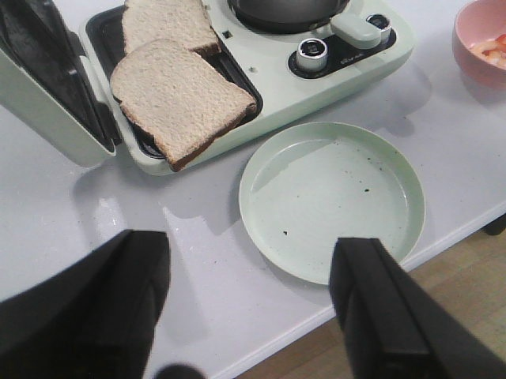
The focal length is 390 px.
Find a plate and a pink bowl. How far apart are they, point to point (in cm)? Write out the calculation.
Plate: at (324, 181), depth ≈ 42.9 cm
Pink bowl: at (480, 21), depth ≈ 49.8 cm
Difference across the image ≈ 29.0 cm
Depth difference = 49.8 − 42.9 = 6.9 cm
Distance = √(difference across the image² + depth difference²) = √(29.0² + 6.9²) = 29.8 cm
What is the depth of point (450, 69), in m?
0.506
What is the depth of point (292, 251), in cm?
39.1
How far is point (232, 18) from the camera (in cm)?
48.0
